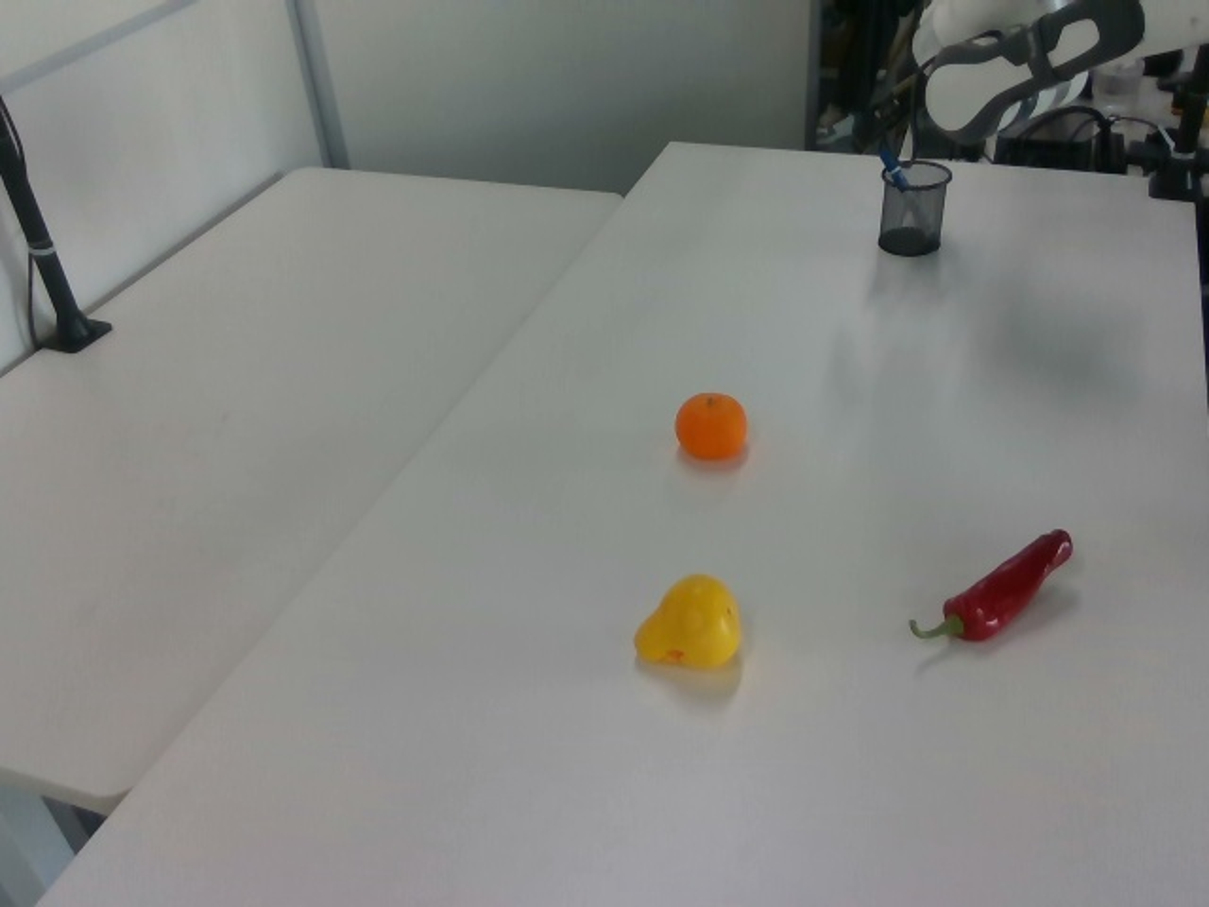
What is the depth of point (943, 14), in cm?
126.1
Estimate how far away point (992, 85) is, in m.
1.134
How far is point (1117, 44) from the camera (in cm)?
102.5
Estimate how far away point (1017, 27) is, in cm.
120.3
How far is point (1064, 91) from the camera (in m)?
1.197
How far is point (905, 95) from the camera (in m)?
1.364
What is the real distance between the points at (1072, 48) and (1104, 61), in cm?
3.1
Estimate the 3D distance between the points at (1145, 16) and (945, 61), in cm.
21.2
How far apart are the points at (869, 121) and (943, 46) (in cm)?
14.0
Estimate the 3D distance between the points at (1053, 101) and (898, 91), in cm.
21.8
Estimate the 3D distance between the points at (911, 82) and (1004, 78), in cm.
23.7
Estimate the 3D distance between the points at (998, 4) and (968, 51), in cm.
8.0
